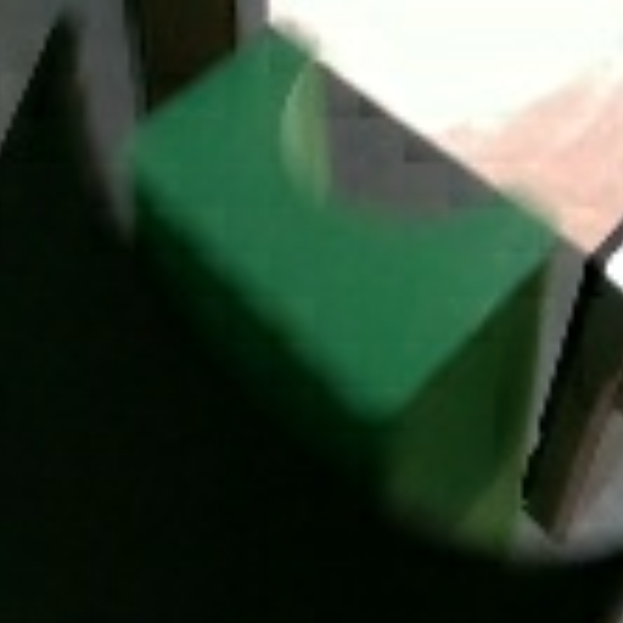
Pixel (30, 328) is at a depth of 146 millimeters.
Comparing pixel (221, 356) with pixel (541, 42), the nearer to the camera is pixel (221, 356).
Relative to the camera, pixel (255, 378) sits at a depth of 119 millimeters.
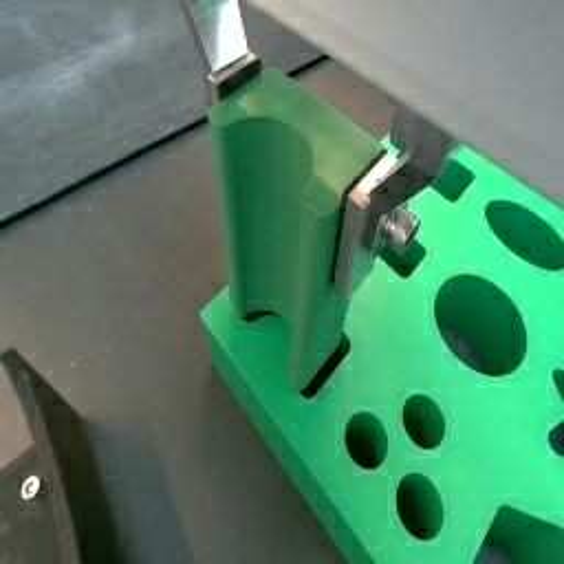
Pixel (245, 510) is at a depth of 205 millimeters.
Comparing pixel (111, 437) with pixel (117, 82), the nearer to the camera is pixel (111, 437).
Relative to the camera, pixel (258, 510) sits at a depth of 205 millimeters.
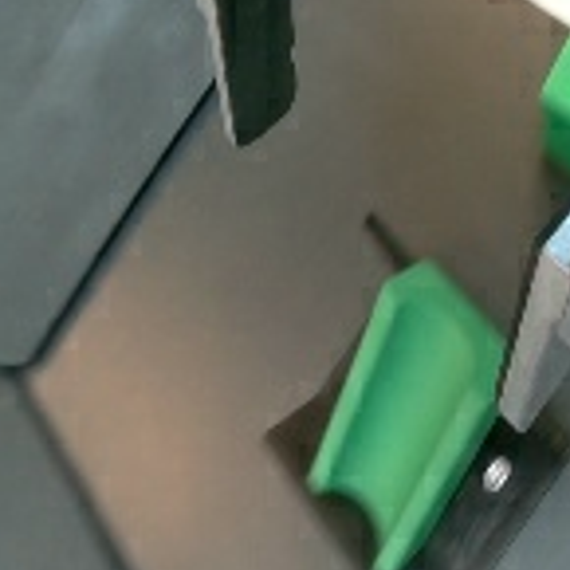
Pixel (524, 139) is at a depth of 340 millimeters.
Comparing pixel (68, 328) with pixel (477, 410), the nearer to the camera is pixel (477, 410).
Relative to the camera, pixel (336, 37) sits at a depth of 402 millimeters.
